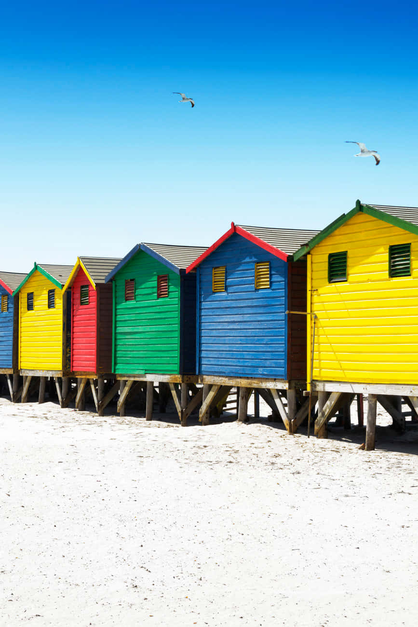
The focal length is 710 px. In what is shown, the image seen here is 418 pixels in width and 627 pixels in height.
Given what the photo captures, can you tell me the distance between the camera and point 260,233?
19.3 meters

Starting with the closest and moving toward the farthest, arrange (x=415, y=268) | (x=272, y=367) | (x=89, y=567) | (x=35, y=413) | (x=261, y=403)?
(x=89, y=567), (x=415, y=268), (x=272, y=367), (x=35, y=413), (x=261, y=403)

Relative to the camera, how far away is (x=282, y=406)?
18.4m

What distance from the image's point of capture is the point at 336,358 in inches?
660

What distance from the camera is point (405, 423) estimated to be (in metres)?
19.5

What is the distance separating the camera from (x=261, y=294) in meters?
18.9

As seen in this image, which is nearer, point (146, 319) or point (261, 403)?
point (146, 319)

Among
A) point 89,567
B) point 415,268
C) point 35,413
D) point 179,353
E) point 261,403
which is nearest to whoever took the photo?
point 89,567

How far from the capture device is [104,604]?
295 inches

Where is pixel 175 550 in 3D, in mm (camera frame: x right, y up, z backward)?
(-437, -3114, -9312)

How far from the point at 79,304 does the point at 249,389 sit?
961 centimetres

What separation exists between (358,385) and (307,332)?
2092 millimetres

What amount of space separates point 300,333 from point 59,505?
8.57 metres

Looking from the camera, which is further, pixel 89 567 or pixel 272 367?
pixel 272 367

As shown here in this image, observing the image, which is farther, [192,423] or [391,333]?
[192,423]

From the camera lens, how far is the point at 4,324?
109ft

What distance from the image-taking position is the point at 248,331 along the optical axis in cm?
1930

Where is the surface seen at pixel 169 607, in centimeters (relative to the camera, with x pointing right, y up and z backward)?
(-41, -307, -741)

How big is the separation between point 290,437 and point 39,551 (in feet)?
31.3

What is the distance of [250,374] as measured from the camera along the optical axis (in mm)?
19125

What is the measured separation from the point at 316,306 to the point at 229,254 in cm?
373

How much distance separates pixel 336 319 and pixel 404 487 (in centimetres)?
524

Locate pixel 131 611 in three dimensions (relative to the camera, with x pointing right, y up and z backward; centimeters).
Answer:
(-79, -307, -730)
